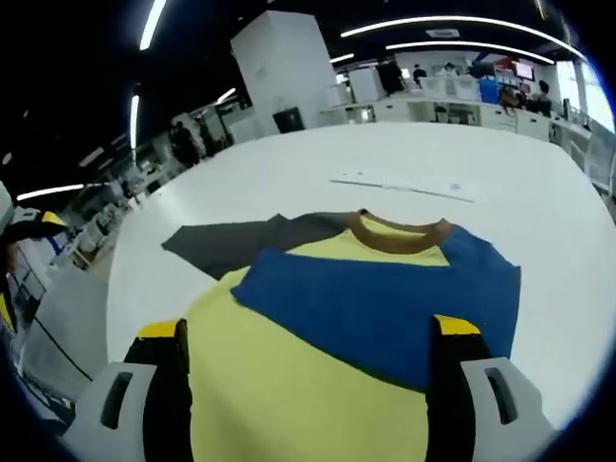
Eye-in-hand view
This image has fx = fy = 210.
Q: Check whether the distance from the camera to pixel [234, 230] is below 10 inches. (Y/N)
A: N.
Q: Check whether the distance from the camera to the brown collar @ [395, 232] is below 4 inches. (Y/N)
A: N.
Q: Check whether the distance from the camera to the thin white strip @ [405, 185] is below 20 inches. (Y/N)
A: Y.
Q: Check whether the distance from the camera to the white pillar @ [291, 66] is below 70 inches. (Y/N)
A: N.
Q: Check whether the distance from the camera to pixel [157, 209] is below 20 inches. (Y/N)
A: N.
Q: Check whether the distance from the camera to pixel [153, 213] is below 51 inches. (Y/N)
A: Y.
